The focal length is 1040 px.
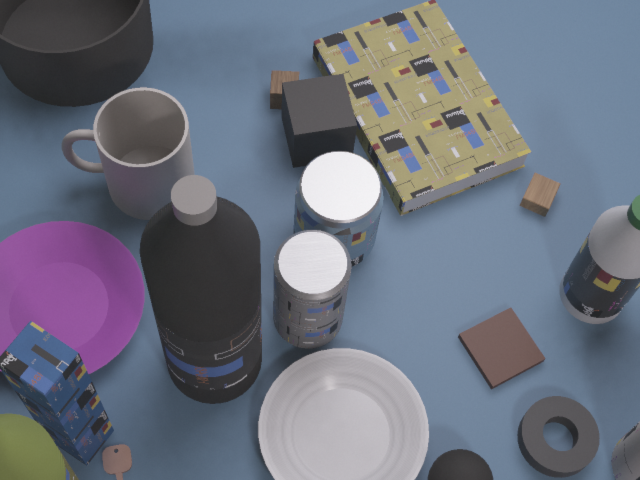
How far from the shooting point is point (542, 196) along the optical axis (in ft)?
3.424

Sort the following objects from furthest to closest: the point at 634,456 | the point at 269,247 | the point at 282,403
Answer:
the point at 269,247 > the point at 282,403 > the point at 634,456

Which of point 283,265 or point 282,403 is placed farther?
point 282,403

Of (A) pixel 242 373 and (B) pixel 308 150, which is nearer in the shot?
(A) pixel 242 373

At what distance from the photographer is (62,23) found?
113.0 cm

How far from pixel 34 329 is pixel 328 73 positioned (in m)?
0.464

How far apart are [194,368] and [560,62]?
1.795 feet

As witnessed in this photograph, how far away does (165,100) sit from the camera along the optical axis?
3.229 ft

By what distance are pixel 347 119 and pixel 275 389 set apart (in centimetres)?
27.3

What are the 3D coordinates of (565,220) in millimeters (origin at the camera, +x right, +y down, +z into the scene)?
(247, -20, 1053)

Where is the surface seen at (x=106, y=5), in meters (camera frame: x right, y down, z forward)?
(-0.234, -0.257, 1.143)

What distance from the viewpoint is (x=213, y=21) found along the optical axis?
1145mm

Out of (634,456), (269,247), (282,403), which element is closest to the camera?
(634,456)

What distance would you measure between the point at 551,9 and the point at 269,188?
393 mm

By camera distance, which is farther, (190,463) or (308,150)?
(308,150)

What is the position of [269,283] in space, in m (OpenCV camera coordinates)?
(-0.049, 0.042, 1.006)

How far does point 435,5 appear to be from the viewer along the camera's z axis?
113.2cm

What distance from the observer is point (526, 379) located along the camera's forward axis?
97.4 cm

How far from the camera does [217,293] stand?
0.741 meters

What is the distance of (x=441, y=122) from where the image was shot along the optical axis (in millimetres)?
1064

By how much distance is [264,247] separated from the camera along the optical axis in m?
1.024

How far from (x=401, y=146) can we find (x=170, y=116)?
0.758 ft

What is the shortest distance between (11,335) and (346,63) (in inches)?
17.08
